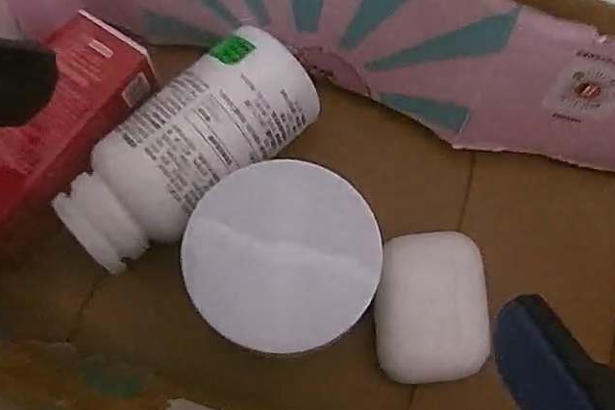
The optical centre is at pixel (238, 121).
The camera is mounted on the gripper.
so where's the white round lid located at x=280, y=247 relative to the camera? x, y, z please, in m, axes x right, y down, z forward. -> (0.012, 0.042, 0.198)
